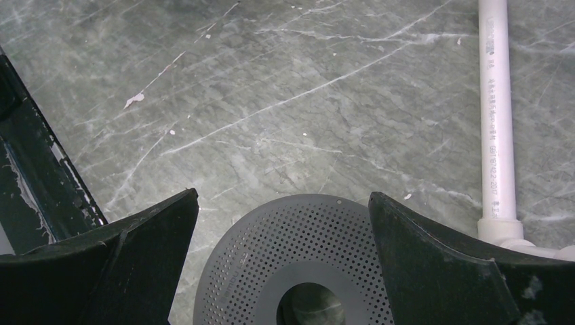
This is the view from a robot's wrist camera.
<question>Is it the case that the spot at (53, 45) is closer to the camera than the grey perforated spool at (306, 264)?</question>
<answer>no</answer>
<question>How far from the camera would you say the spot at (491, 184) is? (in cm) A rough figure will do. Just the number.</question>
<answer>27</answer>
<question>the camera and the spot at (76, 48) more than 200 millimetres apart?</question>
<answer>yes</answer>
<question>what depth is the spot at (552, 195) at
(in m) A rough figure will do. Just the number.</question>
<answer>0.27</answer>
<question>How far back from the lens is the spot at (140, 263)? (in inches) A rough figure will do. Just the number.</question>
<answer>4</answer>
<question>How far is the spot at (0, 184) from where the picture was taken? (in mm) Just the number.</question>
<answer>407</answer>
